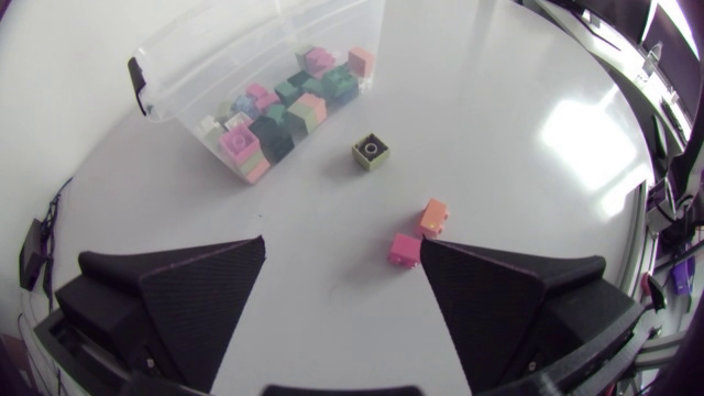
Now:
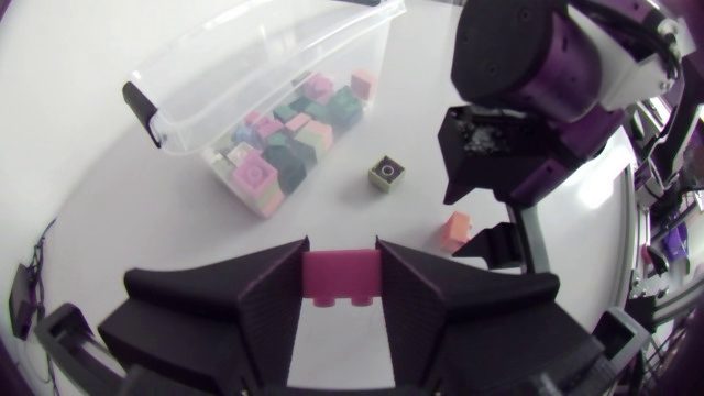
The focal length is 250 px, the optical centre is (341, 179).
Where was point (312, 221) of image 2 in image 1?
[292, 192]
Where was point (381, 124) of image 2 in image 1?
[377, 103]
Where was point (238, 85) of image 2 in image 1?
[208, 62]
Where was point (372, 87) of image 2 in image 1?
[368, 65]
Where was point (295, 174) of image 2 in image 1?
[281, 144]
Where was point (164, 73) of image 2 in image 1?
[168, 48]
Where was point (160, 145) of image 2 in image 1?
[145, 114]
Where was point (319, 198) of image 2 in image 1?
[303, 170]
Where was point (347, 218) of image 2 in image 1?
[325, 191]
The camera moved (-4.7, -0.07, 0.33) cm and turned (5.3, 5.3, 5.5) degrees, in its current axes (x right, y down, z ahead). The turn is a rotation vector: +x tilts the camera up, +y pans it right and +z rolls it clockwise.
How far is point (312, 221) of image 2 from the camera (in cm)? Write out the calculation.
In image 1: (292, 192)
Lens distortion: small
With the camera's turn undone = (292, 192) rotated by (-5.3, -5.3, -5.5) degrees = (270, 222)
Shift in x = 270 - 312 = -42 px
Pixels from centre = 270 - 341 = -71 px
Depth = (focal length * move right - pixels from centre * move ahead) / shift = (250 * (-4.7) - (-71) * 0.33) / (-42) = (-1175 - (-23.43)) / (-42) = -1151.57 / (-42) = 27.4 cm
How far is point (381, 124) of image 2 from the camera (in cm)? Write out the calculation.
In image 1: (377, 103)
Lens distortion: small
With the camera's turn undone = (377, 103) rotated by (-5.3, -5.3, -5.5) degrees = (347, 126)
Shift in x = 347 - 381 = -34 px
Pixels from centre = 347 - 341 = 6 px
Depth = (focal length * move right - pixels from centre * move ahead) / shift = (250 * (-4.7) - 6 * 0.33) / (-34) = (-1175 - 1.98) / (-34) = -1176.98 / (-34) = 34.6 cm
